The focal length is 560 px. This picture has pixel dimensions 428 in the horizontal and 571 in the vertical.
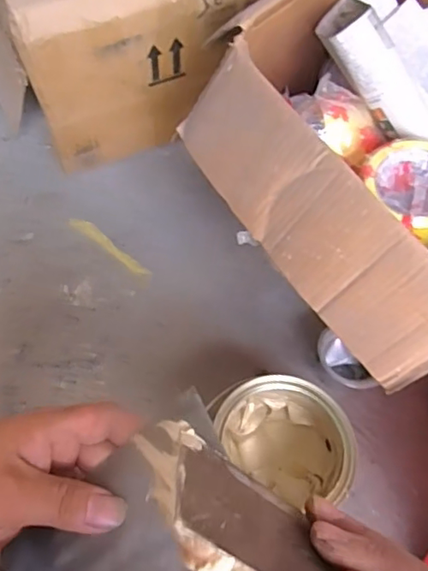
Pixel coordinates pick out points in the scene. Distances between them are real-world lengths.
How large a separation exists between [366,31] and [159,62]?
30.4 centimetres

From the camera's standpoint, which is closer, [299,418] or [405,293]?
[405,293]

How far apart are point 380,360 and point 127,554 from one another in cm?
36.1

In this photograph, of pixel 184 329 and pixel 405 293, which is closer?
pixel 405 293

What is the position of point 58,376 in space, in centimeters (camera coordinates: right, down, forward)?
(-23.0, 13.4, 79.4)

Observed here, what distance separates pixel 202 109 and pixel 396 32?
0.895 feet

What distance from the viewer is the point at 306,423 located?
0.72m

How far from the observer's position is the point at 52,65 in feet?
2.28

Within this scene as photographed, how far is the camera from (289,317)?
86.4cm

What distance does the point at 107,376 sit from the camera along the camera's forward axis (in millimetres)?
806

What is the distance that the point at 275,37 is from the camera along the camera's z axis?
663mm

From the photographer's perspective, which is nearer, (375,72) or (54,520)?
(54,520)

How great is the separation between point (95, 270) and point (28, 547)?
60.2 centimetres

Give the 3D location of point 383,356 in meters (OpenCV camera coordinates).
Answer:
(0.161, 0.069, 0.561)

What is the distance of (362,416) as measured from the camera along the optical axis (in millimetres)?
800

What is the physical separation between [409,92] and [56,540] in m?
0.55

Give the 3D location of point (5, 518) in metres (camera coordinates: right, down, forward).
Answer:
(-0.098, 0.109, 0.248)

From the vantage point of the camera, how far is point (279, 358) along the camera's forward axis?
83.8 cm

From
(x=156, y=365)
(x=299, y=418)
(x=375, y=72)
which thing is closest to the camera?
(x=375, y=72)

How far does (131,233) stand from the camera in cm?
89.3

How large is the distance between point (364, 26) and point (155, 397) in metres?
0.53

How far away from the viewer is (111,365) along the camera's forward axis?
2.671 ft

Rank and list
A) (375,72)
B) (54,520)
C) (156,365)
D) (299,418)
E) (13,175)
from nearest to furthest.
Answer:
(54,520) → (375,72) → (299,418) → (156,365) → (13,175)
